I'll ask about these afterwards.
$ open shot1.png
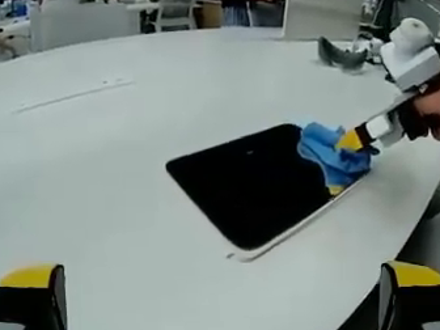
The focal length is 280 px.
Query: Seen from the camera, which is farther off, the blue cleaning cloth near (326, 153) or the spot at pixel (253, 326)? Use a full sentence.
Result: Ranking the blue cleaning cloth near (326, 153) and the spot at pixel (253, 326) by depth, the farther comes out as the blue cleaning cloth near (326, 153).
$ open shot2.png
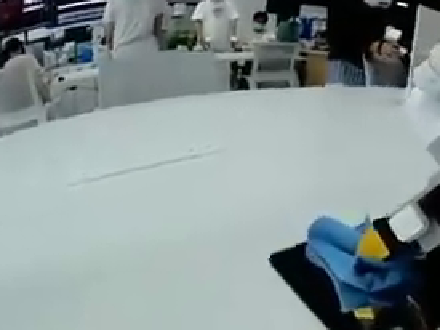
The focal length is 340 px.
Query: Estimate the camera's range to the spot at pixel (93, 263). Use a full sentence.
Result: The spot at pixel (93, 263) lies at roughly 14.4 in from the camera.
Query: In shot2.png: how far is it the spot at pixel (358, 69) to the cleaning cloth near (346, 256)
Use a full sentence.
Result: Measured in 3D, the distance from the spot at pixel (358, 69) to the cleaning cloth near (346, 256) is 59.6 in.
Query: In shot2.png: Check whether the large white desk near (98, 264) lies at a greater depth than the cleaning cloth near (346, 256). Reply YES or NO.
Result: YES
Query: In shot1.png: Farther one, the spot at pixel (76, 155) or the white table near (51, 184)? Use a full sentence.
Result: When the spot at pixel (76, 155) and the white table near (51, 184) are compared by camera distance, the farther is the spot at pixel (76, 155).
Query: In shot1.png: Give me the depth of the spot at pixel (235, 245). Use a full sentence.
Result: The camera is separated from the spot at pixel (235, 245) by 10.2 in.
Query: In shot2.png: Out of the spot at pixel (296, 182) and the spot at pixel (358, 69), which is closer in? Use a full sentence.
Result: Checking the spot at pixel (296, 182) against the spot at pixel (358, 69), the one with less depth is the spot at pixel (296, 182).
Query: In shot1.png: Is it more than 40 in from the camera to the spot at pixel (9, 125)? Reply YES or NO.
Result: NO
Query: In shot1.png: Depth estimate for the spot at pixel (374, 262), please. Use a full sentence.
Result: The spot at pixel (374, 262) sits 9.6 in from the camera.
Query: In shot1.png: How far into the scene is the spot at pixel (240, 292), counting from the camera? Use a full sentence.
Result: The distance between the camera and the spot at pixel (240, 292) comes out to 8.7 in.
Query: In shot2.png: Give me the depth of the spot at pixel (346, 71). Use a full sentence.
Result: The z-distance from the camera to the spot at pixel (346, 71) is 64.3 in.
